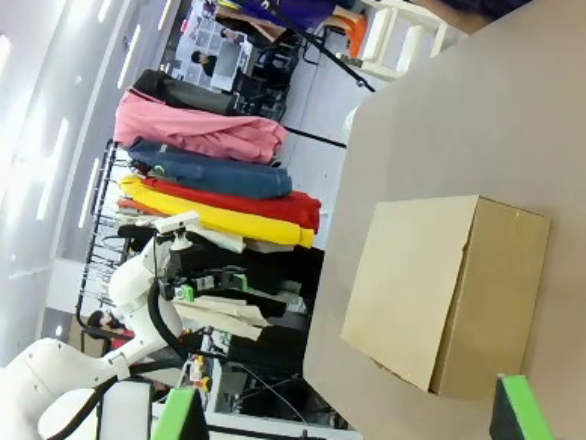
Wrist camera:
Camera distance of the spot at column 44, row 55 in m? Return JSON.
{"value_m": 4.07}

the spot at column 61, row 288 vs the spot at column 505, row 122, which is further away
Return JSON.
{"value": "spot at column 61, row 288"}

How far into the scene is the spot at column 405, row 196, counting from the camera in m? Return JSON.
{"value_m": 0.81}

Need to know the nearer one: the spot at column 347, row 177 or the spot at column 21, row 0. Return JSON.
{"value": "spot at column 347, row 177"}

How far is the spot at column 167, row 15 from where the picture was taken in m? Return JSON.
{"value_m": 5.72}

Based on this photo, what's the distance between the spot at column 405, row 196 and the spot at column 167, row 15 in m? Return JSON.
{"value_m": 5.63}

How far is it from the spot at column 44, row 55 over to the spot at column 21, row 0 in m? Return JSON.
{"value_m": 0.87}

